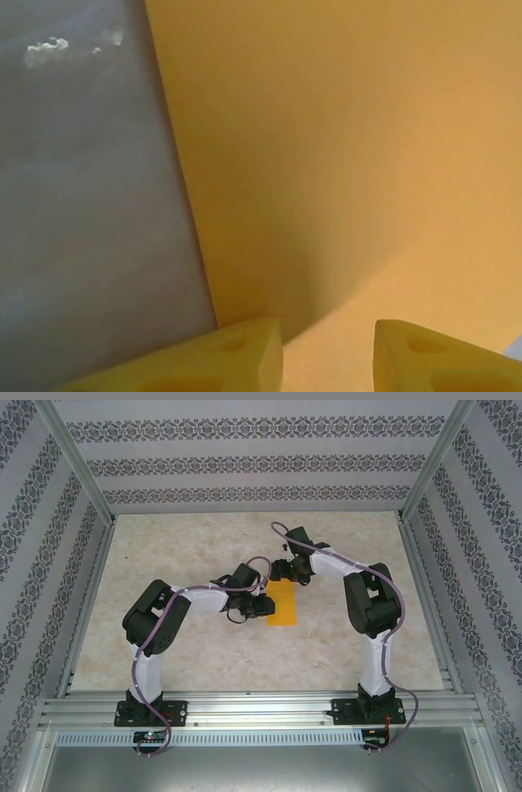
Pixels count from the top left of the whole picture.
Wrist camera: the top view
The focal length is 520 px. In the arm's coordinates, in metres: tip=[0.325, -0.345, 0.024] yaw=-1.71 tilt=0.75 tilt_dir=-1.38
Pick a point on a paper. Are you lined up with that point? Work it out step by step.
Paper: pixel (346, 97)
Spot straight below the gripper: (305, 327)
Gap right in the picture: about 0.010 m
Gap up in the picture: about 0.043 m
Picture right, in the arm's axes = (cos(yaw), sin(yaw)) = (cos(-1.71), sin(-1.71)) = (-0.139, -0.990)
Picture up, in the arm's axes = (-sin(yaw), cos(yaw)) = (0.990, -0.139)
Move = gap right * picture right + gap up * picture up = 0.010 * (-0.139, -0.990) + 0.043 * (0.990, -0.139) = (0.041, -0.016) m
Target = tip + move = (0.325, -0.345) + (0.041, -0.016) = (0.366, -0.361) m
Length of the move = sqrt(0.041^2 + (-0.016)^2) = 0.044 m
Lined up (within 0.02 m)? 0.044 >= 0.02, so no
